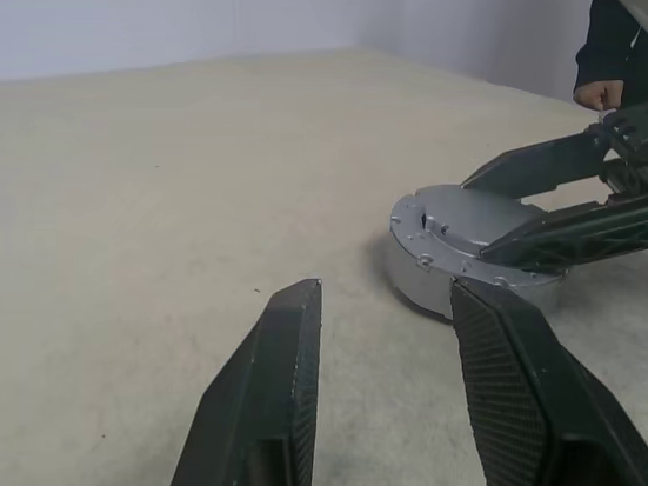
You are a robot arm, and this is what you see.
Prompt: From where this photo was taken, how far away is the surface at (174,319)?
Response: That's 21.1 cm.

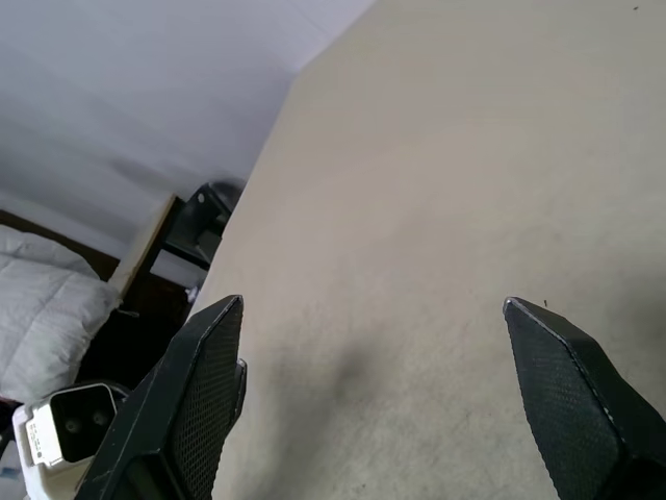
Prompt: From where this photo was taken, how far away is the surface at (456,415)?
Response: That's 17.8 cm.

